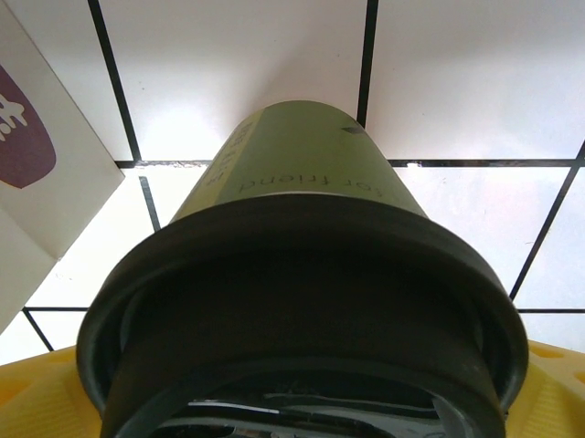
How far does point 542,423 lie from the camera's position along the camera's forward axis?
0.07 meters

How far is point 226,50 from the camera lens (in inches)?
5.37

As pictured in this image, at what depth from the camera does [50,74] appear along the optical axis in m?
0.14

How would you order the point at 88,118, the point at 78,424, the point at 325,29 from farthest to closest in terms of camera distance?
the point at 88,118 → the point at 325,29 → the point at 78,424

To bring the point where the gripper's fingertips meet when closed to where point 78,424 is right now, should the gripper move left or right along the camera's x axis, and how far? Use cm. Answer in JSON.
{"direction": "left", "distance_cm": 4.6}

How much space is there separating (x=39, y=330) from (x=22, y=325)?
11mm

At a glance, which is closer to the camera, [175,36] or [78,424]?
[78,424]

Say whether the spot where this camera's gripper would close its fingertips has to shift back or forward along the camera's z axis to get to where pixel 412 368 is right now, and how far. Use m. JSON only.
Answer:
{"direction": "back", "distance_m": 0.046}

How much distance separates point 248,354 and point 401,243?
27 millimetres

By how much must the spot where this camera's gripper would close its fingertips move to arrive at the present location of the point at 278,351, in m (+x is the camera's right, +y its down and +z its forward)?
(-0.004, -0.018, -0.048)

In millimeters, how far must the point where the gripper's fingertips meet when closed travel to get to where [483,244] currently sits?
140

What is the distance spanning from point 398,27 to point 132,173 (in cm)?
12.9

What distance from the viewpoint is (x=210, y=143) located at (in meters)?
0.16

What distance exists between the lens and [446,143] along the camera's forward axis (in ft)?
0.52

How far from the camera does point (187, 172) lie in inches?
6.58

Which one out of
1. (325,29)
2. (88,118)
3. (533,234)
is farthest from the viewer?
(533,234)

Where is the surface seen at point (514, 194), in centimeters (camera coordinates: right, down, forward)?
(10.7, -1.3, 17.2)

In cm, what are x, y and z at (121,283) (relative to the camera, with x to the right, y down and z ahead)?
(-2.7, 1.0, 5.7)

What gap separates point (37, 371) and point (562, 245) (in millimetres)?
228

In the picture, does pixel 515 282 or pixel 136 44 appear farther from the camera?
pixel 515 282

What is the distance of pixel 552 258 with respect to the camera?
195 mm

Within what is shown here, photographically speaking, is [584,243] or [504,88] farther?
[584,243]

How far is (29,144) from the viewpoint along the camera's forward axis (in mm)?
125

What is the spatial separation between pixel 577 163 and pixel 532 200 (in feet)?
0.08

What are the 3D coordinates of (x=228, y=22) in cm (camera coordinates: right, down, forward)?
(-2.3, -7.3, 13.1)

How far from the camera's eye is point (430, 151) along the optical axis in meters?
0.16

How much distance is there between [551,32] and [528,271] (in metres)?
0.12
